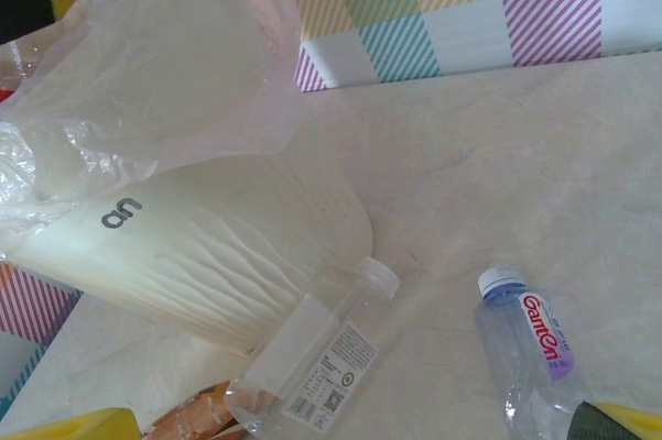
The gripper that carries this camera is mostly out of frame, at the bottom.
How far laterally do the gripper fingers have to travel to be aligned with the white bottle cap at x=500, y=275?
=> Right by 113 mm.
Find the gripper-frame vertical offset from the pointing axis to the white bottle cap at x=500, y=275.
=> Down by 78 mm.
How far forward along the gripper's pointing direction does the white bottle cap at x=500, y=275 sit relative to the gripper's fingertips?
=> About 221 mm.
